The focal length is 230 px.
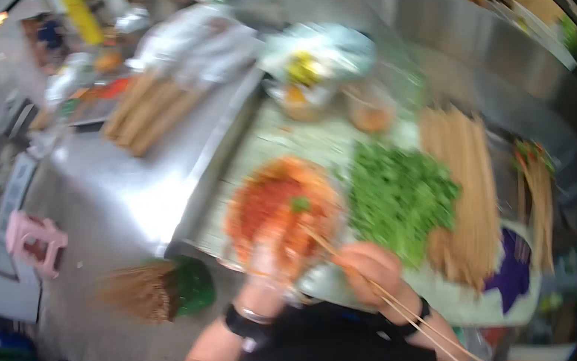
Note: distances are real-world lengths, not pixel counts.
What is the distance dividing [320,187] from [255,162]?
17.4 centimetres

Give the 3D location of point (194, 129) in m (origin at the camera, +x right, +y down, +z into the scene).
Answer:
(-0.205, -0.110, 0.459)

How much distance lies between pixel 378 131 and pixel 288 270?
381mm

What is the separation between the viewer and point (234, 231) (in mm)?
402

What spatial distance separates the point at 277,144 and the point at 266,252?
301 mm

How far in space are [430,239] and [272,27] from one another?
1.947 ft

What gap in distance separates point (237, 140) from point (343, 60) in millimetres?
303

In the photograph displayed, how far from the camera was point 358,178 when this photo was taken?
0.455 meters

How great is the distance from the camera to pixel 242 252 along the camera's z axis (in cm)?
37.6

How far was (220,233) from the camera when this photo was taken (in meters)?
0.452

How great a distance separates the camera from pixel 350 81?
434mm

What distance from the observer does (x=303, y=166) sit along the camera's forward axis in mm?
433

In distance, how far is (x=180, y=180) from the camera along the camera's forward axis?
0.466 m

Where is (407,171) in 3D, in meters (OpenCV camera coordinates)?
(0.240, -0.015, 0.416)

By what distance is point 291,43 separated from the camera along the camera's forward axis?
439mm

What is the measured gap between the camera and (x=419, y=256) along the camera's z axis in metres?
0.376

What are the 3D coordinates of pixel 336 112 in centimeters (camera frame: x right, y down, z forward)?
(11.8, -16.2, 52.4)
